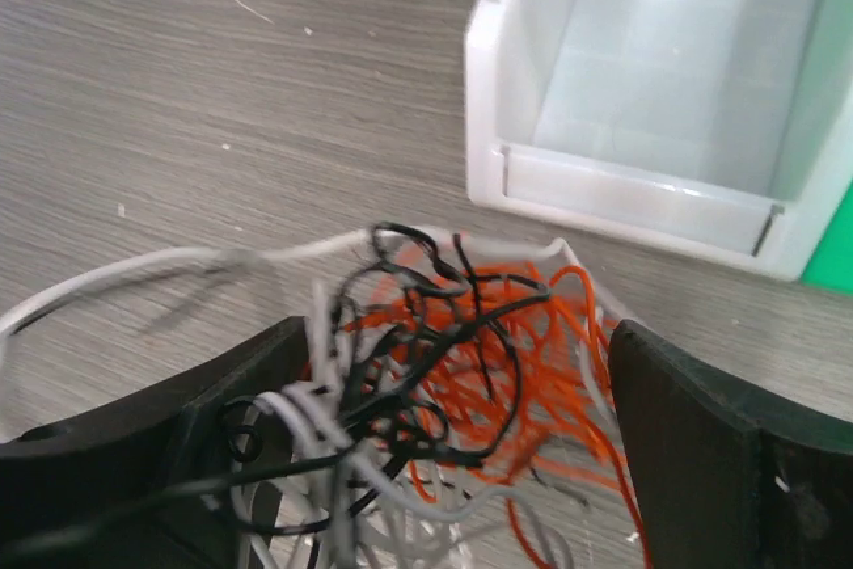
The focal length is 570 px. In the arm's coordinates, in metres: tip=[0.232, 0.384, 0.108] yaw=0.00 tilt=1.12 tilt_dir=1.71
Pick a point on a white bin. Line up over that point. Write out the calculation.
White bin: at (682, 66)
Going straight down, the gripper lands at: (520, 356)
Offset right in the picture: about 0.073 m
Offset up in the picture: about 0.120 m
Picture right, in the arm's axes = (cos(yaw), sin(yaw)) = (cos(0.00), sin(0.00)) = (1.000, 0.000)
Picture up, in the arm's axes = (-sin(yaw), cos(yaw)) = (0.000, 1.000)
Move = offset right * picture right + offset up * picture up = 0.073 * (1.000, 0.000) + 0.120 * (0.000, 1.000) = (0.073, 0.120) m
Target = tip + move = (0.232, 0.384) + (0.073, 0.120) = (0.305, 0.504) m
Length of the move = sqrt(0.073^2 + 0.120^2) = 0.140 m
Lined up before the move (within 0.02 m)? 0.140 >= 0.02, so no
